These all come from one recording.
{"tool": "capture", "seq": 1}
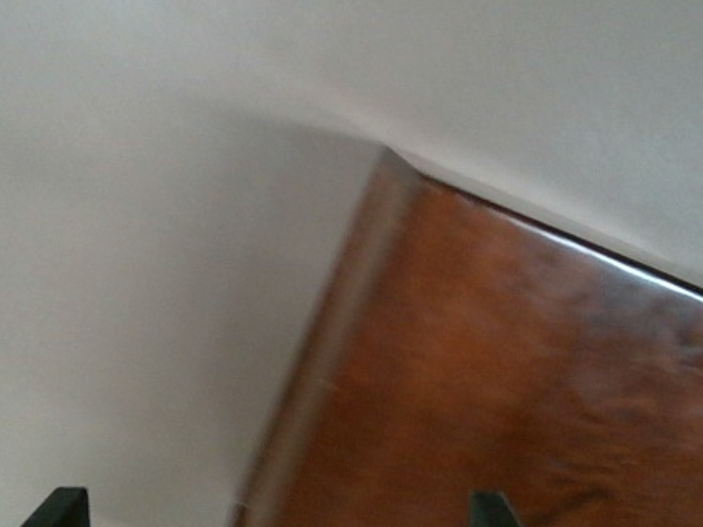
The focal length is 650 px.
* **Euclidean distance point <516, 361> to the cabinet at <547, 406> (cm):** 3
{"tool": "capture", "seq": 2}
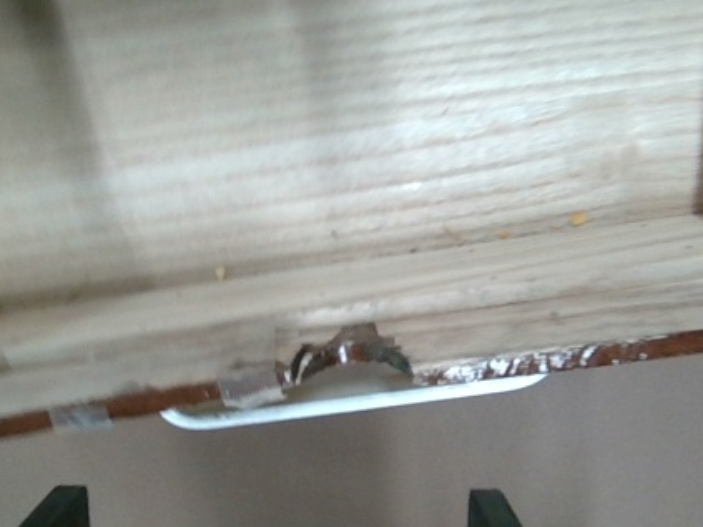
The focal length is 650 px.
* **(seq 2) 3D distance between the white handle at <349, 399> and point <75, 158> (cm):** 14
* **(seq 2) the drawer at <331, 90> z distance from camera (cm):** 24
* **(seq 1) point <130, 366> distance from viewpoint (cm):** 55
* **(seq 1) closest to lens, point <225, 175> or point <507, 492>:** point <507, 492>
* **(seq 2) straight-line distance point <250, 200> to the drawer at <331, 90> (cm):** 5
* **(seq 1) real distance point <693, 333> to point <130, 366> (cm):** 43
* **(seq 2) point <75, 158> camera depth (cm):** 25
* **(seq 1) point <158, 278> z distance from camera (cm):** 53
